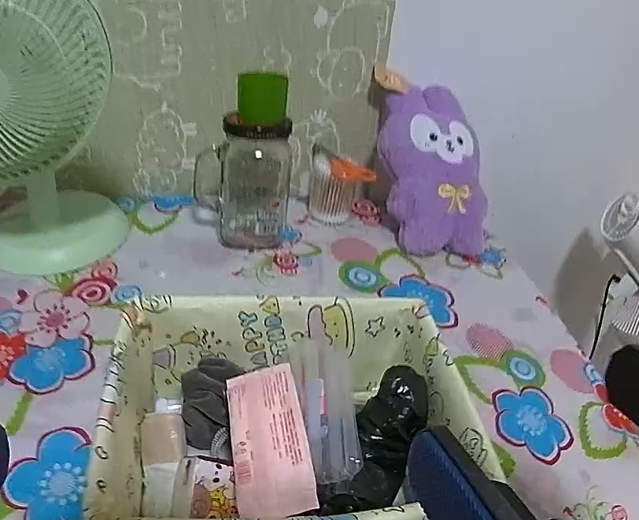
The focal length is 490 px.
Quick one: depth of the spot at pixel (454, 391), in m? Around 0.261 meters.
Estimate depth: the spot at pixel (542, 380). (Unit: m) Around 0.417 meters.
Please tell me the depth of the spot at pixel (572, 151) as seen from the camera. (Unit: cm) Around 74.0 centimeters.
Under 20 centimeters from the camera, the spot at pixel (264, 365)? No.
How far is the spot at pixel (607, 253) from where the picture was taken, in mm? Around 888 millimeters.
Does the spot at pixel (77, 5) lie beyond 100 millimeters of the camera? Yes.
